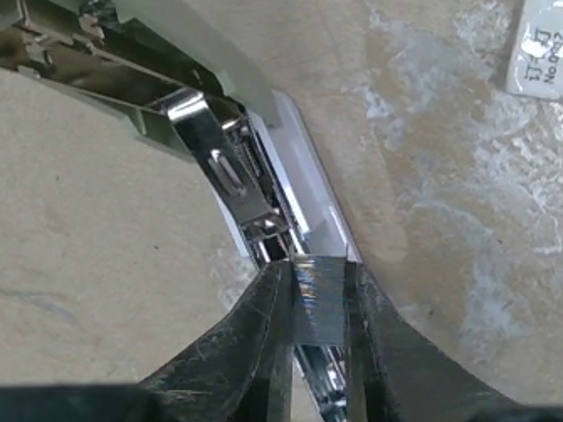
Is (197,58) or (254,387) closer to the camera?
(254,387)

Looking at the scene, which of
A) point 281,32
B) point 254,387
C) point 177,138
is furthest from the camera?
point 281,32

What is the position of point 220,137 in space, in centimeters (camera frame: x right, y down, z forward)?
(-1.5, -1.8, 16.2)

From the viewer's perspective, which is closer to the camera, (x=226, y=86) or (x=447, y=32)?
(x=226, y=86)

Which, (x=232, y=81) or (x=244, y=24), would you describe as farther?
(x=244, y=24)

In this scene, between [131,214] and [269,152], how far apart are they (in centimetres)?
6.8

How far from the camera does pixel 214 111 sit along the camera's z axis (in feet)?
0.525

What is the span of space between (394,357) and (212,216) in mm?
131

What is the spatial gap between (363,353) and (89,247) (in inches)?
6.08

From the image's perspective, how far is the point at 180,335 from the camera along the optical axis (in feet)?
0.738

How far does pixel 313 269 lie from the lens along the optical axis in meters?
0.148

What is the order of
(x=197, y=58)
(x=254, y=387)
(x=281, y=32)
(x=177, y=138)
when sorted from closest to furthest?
(x=254, y=387) → (x=197, y=58) → (x=177, y=138) → (x=281, y=32)

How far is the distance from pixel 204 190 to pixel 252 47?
0.047 m

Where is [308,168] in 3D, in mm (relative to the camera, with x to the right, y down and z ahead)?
(8, -12, 190)

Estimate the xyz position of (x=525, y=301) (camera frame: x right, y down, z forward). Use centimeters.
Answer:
(7.3, 2.7, 19.3)

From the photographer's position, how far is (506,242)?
19.1 centimetres

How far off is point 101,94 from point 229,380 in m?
0.081

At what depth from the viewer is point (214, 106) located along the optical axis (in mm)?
160

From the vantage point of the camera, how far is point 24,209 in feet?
0.758

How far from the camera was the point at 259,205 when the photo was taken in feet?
0.571

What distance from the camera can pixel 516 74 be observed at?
0.166m

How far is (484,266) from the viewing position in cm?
19.4

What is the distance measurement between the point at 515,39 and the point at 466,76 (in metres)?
0.022
